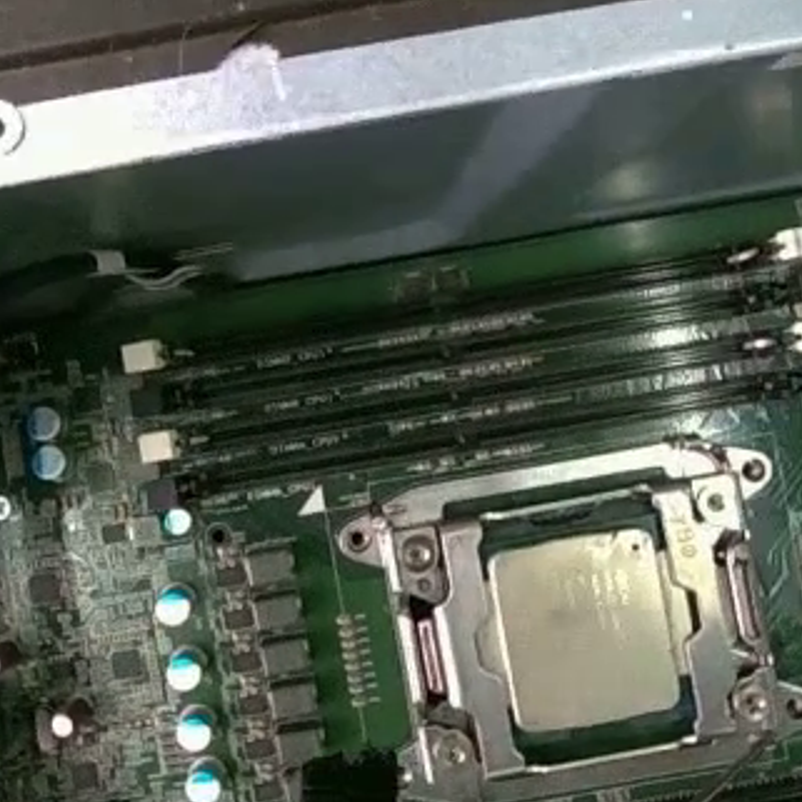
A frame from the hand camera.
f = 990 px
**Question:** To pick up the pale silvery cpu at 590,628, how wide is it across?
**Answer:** approximately 4.9 centimeters

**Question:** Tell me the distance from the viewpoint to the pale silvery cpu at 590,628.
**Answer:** approximately 22.3 centimeters

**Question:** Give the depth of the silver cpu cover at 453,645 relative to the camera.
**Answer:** approximately 22.5 centimeters

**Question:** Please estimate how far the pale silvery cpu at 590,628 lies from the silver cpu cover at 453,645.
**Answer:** approximately 3.1 centimeters

